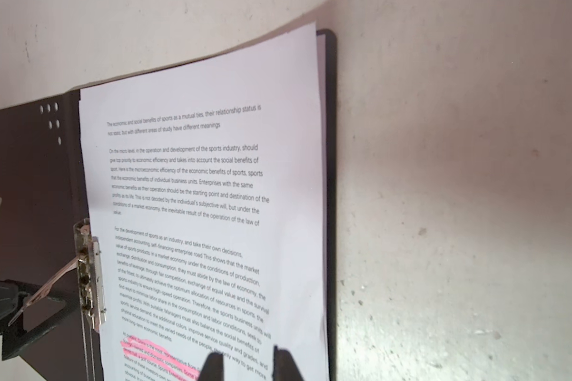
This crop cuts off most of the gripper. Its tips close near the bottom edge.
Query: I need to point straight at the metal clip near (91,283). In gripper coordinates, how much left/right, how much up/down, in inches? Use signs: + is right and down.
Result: [-5.3, 4.5]
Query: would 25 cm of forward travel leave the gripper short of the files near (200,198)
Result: No
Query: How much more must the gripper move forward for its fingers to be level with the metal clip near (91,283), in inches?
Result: 6.3
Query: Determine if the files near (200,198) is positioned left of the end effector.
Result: Yes
